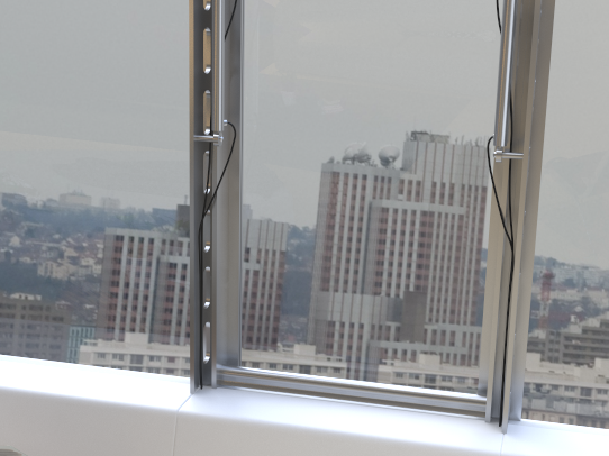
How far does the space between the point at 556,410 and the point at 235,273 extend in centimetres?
173

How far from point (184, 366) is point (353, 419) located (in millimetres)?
1074

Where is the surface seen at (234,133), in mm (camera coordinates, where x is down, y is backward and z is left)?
(-471, -4957, 350)

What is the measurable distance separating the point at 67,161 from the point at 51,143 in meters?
0.13

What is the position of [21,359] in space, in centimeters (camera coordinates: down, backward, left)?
(74, -552, 158)

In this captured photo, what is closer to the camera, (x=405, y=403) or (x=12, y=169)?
(x=405, y=403)

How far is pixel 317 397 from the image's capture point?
5.00 meters

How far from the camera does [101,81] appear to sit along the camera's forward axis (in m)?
5.13

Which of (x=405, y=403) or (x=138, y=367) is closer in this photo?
(x=405, y=403)

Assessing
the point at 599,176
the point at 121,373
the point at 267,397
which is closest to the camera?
the point at 599,176

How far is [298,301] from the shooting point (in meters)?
5.10

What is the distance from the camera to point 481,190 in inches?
187

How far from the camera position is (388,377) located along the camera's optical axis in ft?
16.6

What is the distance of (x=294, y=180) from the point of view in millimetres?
4971

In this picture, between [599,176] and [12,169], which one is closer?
[599,176]

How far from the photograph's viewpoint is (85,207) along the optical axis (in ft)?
17.4

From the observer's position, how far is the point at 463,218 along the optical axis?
4.80m

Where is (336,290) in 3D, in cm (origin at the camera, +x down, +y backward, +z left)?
(32, -503, -16)

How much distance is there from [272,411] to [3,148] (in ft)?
6.70

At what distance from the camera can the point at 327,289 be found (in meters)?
5.05

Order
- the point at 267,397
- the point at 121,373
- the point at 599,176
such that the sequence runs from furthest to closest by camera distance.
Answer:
the point at 121,373, the point at 267,397, the point at 599,176

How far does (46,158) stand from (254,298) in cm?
134

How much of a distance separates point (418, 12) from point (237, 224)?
4.48 feet
